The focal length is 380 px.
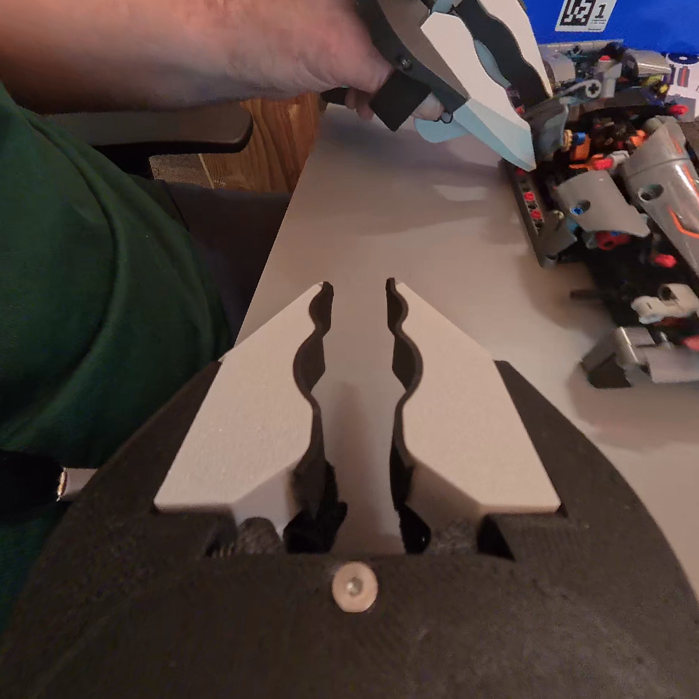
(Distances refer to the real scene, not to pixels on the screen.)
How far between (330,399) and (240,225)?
0.713 feet

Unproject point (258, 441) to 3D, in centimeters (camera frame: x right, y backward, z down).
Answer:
(-1.7, -7.5, 1.7)

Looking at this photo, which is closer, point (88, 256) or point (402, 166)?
point (88, 256)

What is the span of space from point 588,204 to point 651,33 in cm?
27.9

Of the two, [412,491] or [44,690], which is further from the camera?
[412,491]

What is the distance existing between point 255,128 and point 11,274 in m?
0.542

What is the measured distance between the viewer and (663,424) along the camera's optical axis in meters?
0.170

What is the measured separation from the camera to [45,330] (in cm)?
14.7

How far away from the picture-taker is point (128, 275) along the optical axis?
18.1 centimetres

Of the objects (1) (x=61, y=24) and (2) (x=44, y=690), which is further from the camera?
(1) (x=61, y=24)

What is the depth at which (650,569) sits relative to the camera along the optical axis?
0.057 meters

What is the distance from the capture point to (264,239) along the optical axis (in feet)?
1.081

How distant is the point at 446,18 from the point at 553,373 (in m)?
0.181

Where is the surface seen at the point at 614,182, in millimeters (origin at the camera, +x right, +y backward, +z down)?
(130, -178, -83)

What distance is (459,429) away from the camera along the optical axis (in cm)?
7.7

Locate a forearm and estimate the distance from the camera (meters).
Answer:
(125, 37), 0.222 meters

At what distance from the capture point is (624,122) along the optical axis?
19.8cm

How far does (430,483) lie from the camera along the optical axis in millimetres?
70
